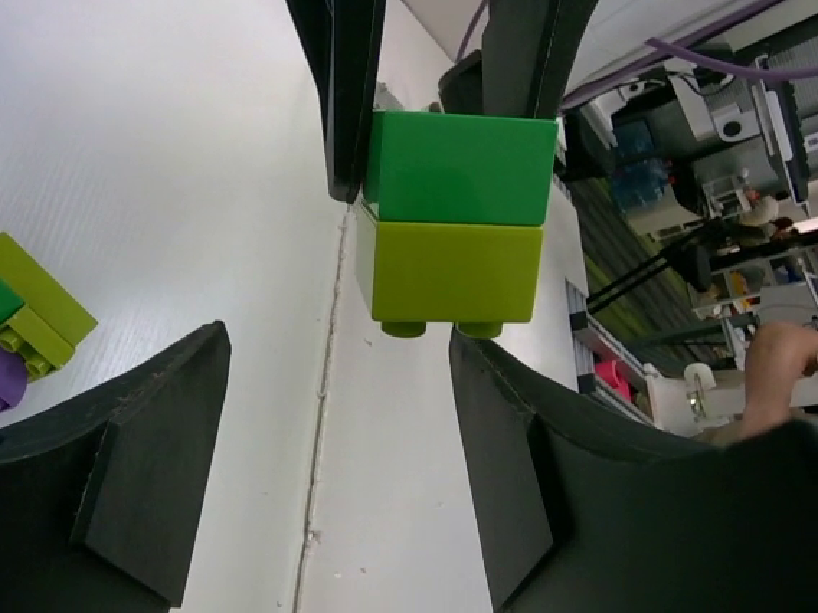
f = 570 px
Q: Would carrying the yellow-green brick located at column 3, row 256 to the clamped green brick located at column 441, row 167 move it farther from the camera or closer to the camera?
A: closer
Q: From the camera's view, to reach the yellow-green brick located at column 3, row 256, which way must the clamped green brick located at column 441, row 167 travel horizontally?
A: left
